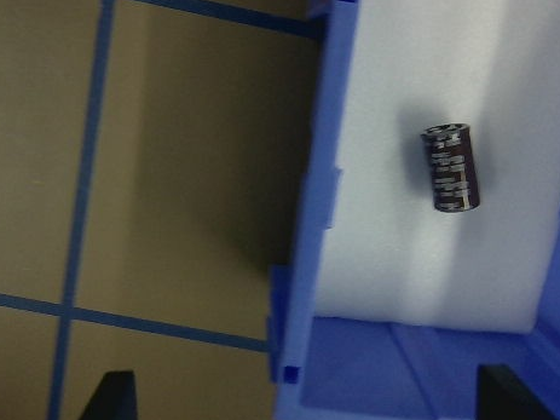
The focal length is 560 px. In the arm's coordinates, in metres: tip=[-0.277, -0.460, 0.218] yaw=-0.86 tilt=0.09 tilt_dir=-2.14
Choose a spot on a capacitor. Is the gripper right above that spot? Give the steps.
Capacitor: pixel (446, 142)
Where the gripper would land: (269, 197)
Offset right in the image ≈ 0.115 m
Offset up in the image ≈ 0.039 m
Image right, in the arm's axes = (cos(yaw), sin(yaw)) = (cos(-0.86), sin(-0.86)) = (0.652, -0.758)
Image up, in the arm's axes = (-sin(yaw), cos(yaw)) = (0.758, 0.652)
Move = offset right × image right + offset up × image up = 0.115 × (0.652, -0.758) + 0.039 × (0.758, 0.652) = (0.105, -0.062) m
Goal = tip + move = (-0.277, -0.460) + (0.105, -0.062) = (-0.172, -0.522) m
Distance to move = √(0.105² + (-0.062)²) = 0.122 m
Lined up (within 0.02 m)? 0.122 ≥ 0.02, so no
